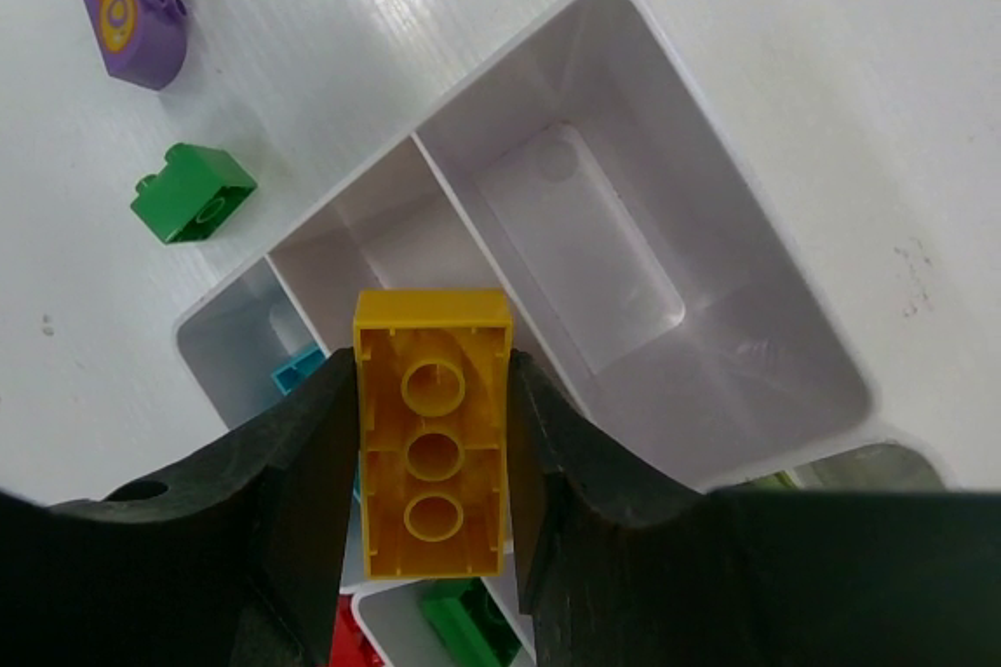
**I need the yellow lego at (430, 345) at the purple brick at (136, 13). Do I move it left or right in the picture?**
Left.

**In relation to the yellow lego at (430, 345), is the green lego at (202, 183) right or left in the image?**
Left.

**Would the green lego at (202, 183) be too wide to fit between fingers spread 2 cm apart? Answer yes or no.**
Yes.

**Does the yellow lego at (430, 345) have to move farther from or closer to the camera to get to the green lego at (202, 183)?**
Farther.

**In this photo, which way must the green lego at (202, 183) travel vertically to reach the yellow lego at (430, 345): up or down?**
Down.

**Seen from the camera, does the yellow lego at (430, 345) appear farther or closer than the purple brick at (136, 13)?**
Closer.

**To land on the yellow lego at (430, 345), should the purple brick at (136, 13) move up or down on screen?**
Down.

